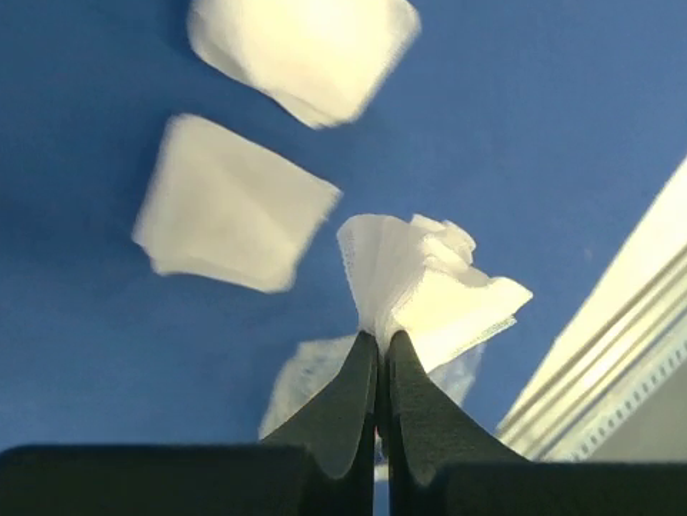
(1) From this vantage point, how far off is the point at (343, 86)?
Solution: 20.5 centimetres
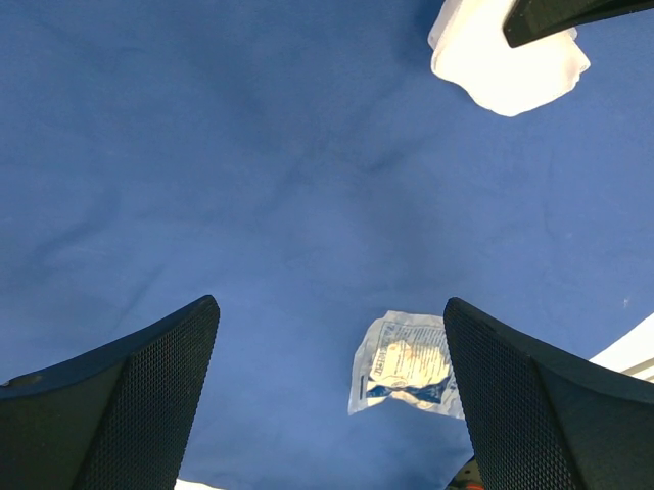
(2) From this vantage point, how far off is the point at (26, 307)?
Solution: 29.9 centimetres
